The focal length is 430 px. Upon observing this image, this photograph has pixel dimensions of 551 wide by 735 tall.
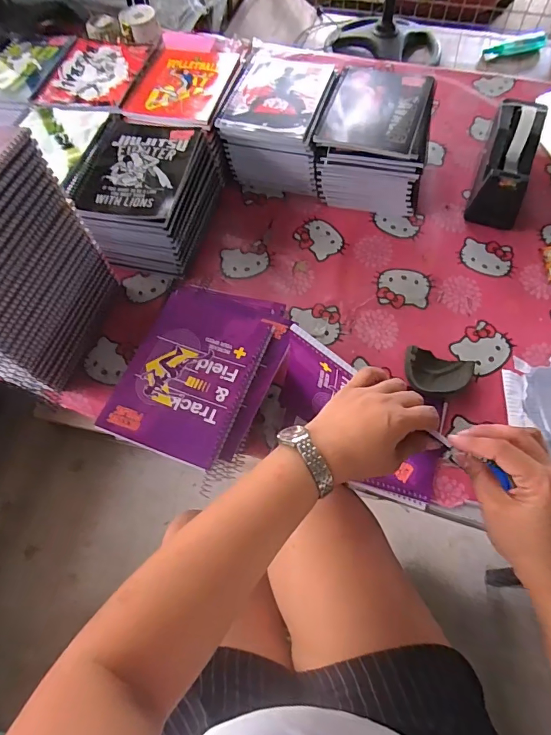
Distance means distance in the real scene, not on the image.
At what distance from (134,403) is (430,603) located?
1015mm

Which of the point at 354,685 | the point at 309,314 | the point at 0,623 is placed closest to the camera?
the point at 354,685

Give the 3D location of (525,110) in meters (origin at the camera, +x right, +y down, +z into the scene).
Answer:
(0.383, -0.395, 0.653)

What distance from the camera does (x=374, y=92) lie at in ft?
2.274

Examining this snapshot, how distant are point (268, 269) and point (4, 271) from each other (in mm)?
371

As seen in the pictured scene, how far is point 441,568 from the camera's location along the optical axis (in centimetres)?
111.4

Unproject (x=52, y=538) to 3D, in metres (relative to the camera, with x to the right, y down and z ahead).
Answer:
(-0.628, 0.482, 1.197)

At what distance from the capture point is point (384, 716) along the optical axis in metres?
0.385

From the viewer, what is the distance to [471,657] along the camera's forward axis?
3.360 ft

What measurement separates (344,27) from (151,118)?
126.7 cm

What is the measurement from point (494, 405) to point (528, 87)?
70.3 cm

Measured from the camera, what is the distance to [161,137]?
670 mm

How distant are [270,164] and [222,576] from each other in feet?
2.180

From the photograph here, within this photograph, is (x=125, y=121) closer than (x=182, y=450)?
No

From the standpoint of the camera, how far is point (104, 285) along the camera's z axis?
629 millimetres

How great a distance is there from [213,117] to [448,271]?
453 millimetres

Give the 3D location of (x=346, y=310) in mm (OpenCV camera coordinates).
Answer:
(108, -86, 644)

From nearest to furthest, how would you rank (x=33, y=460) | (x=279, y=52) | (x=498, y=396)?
(x=498, y=396), (x=279, y=52), (x=33, y=460)

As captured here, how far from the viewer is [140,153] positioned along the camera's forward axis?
2.151 feet

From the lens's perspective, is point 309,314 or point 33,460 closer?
point 309,314

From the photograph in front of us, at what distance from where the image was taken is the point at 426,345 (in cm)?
61.3

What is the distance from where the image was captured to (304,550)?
46.4 cm

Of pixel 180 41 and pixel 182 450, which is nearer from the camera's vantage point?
pixel 182 450
